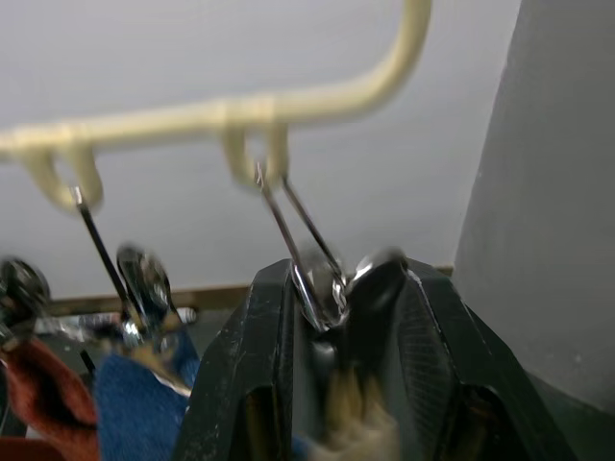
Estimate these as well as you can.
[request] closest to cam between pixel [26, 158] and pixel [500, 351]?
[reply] Pixel [500, 351]
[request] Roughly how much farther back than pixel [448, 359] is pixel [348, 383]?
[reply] 3.3cm
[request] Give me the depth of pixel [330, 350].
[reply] 9.8cm
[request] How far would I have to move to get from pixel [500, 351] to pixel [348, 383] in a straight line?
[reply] 4.3cm
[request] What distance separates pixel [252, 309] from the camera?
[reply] 7.4cm
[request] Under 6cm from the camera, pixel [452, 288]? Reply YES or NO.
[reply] NO
